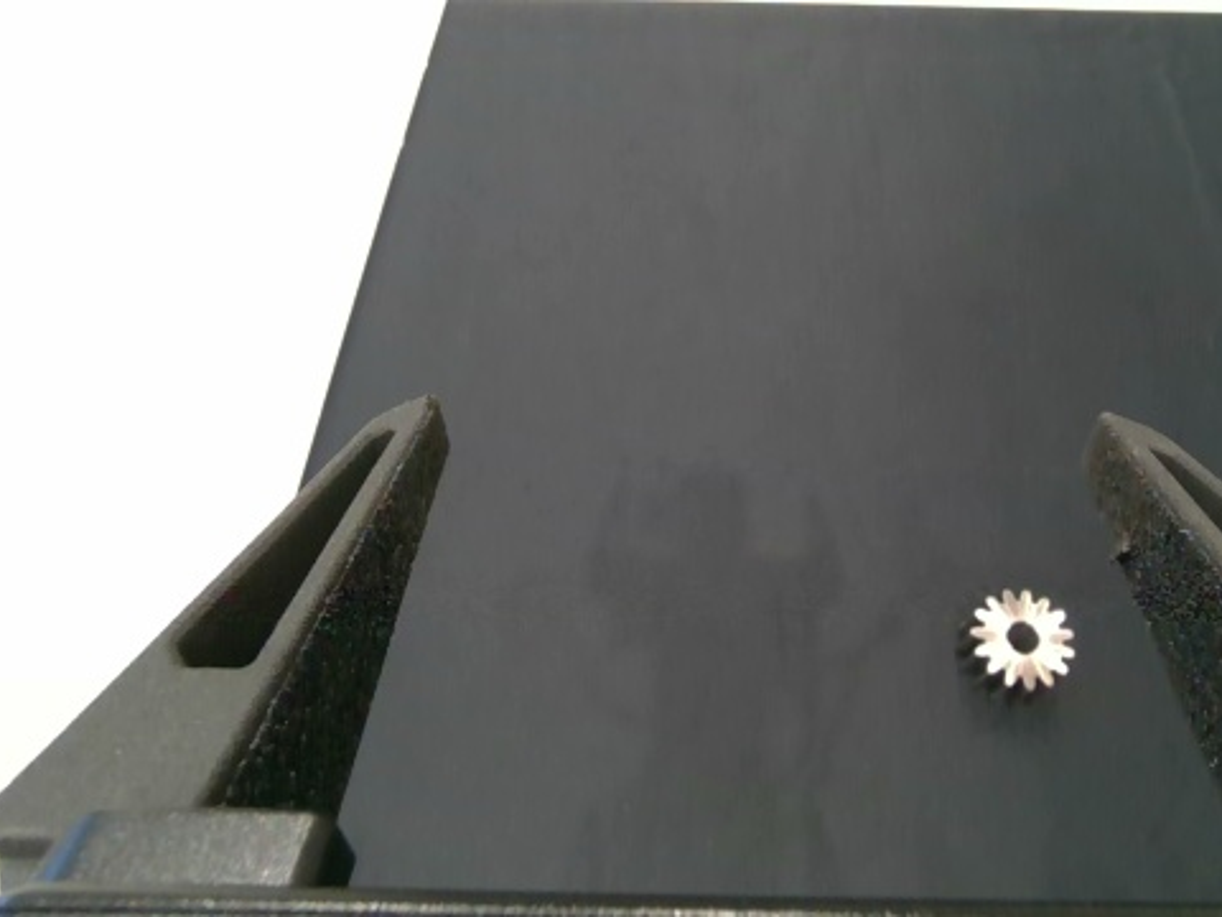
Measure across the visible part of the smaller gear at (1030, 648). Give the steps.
Real size ≈ 4.8 cm
Edges: (985, 607), (1058, 674)
Size in pixels = √((1058 - 985)² + (674 - 607)²) = 99 px
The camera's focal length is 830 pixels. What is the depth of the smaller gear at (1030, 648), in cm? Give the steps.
Depth = focal length × real size / size in pixels = 830 × 4.8 / 99 = 40.2 cm
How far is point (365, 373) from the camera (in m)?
0.51
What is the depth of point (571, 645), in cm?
43.5
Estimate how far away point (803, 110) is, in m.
0.62
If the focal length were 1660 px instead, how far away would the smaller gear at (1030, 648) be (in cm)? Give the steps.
Depth = focal length × real size / size in pixels = 1660 × 4.8 / 99 = 80.5 cm
